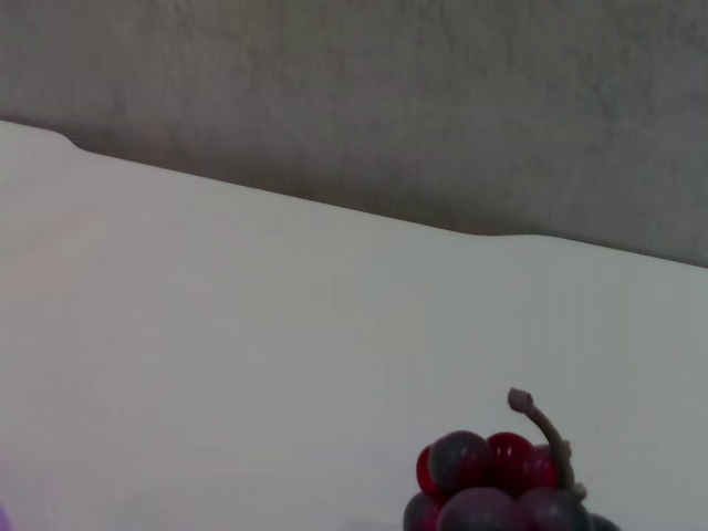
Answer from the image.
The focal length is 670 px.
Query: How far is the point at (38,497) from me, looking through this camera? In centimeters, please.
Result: Depth: 27.8 centimeters.
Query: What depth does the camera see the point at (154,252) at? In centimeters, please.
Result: It's 42.6 centimeters away.
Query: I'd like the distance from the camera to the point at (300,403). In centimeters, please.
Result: Roughly 32.8 centimeters from the viewpoint.
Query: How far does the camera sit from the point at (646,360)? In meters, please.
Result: About 0.362 meters.
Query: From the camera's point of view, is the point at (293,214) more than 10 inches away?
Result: yes
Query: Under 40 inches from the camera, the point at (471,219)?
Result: yes
